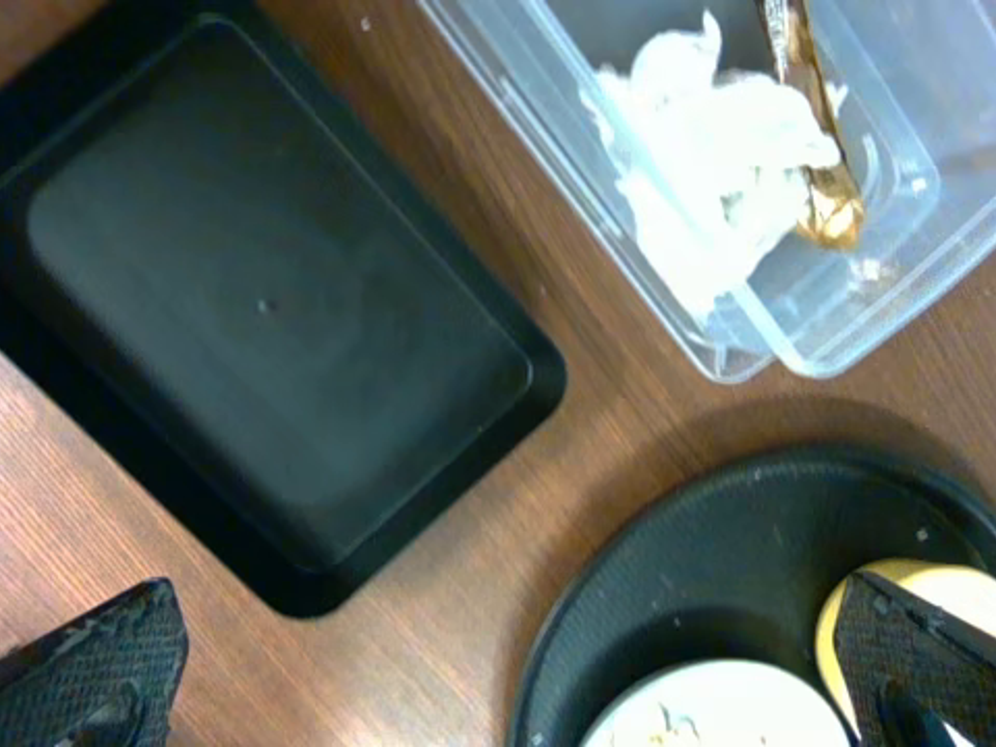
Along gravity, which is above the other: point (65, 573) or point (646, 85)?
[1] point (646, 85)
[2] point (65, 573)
[1] point (646, 85)
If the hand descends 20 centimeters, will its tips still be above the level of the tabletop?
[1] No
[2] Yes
[2] Yes
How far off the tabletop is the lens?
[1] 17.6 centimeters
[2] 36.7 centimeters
[2] 36.7 centimeters
